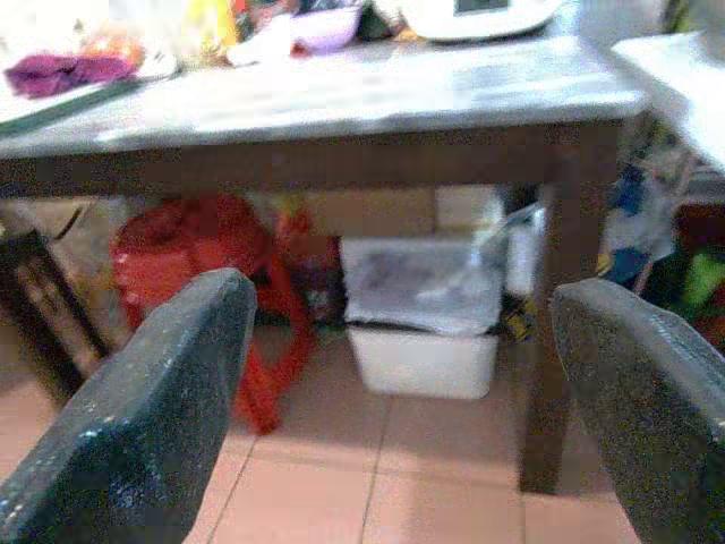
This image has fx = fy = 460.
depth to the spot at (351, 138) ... 0.516 m
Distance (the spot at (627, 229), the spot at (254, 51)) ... 0.799 m
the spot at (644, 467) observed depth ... 0.071 m
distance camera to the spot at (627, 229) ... 0.795 m
